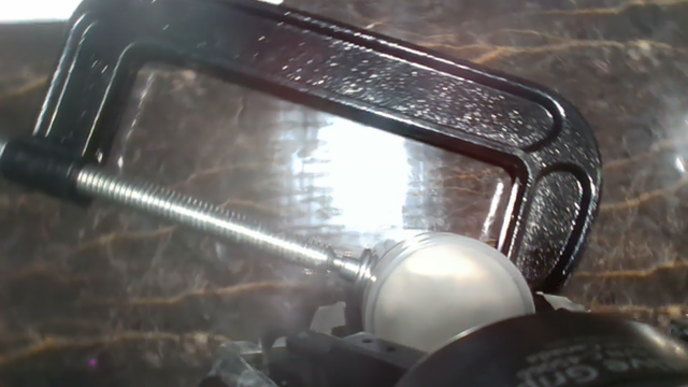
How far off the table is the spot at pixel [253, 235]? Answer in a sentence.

It's 17mm up.

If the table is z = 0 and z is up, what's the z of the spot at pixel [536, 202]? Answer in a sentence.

It's 15mm up.

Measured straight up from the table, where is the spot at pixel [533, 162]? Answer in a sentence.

It's 16mm up.

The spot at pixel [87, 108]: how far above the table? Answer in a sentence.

It's 16mm up.

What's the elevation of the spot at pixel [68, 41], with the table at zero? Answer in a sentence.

Its height is 18mm.

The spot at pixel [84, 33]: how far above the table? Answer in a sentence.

It's 16mm up.

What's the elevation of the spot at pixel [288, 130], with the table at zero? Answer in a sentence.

It's 0mm up.

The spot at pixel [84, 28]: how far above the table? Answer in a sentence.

Its height is 16mm.

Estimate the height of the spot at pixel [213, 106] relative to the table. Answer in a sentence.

Its height is 0mm.

